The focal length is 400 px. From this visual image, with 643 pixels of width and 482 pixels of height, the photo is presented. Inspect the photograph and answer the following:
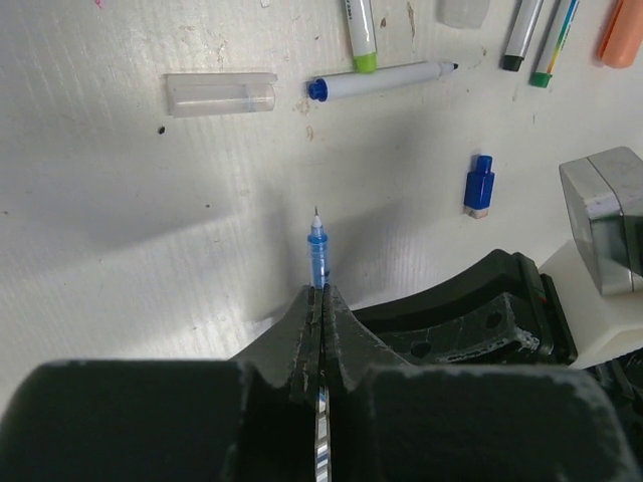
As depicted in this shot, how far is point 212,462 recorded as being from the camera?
2.9 cm

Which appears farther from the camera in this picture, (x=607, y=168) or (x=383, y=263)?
(x=383, y=263)

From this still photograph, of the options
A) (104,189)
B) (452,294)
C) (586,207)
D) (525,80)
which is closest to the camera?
(586,207)

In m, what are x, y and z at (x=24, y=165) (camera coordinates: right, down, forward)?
(-0.103, -0.028, 0.135)

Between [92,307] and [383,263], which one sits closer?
[92,307]

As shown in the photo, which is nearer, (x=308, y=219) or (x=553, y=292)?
(x=553, y=292)

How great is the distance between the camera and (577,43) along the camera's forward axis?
0.827 ft

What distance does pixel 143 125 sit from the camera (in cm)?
14.8

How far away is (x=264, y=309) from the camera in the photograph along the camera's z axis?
0.701 feet

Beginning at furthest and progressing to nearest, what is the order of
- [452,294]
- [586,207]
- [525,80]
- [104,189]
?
[525,80]
[452,294]
[104,189]
[586,207]

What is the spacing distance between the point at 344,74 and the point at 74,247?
0.135 metres

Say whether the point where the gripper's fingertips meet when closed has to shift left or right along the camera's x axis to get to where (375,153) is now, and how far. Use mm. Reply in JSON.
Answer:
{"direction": "right", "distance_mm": 28}

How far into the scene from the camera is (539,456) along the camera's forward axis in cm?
2.9

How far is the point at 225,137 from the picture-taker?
16.5cm

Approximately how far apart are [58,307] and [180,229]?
58 millimetres

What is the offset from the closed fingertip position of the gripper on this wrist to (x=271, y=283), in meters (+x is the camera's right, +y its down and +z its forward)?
(-0.027, 0.002, 0.060)

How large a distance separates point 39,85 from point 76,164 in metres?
0.027

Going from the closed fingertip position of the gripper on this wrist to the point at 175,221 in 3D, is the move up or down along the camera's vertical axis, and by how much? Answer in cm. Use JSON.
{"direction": "up", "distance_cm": 2.8}

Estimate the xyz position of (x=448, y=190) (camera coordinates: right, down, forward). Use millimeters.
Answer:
(80, -35, 249)

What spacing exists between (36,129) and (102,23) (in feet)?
0.138

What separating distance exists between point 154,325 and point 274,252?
67 mm

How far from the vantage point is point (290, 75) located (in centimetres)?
16.8

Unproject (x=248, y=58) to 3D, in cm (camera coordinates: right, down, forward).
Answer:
(-2.9, -7.5, 15.7)

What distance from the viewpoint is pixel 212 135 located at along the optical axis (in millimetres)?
162

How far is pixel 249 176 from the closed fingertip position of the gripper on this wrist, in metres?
0.065

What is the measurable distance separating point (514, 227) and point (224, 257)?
0.751ft

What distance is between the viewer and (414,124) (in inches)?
8.38
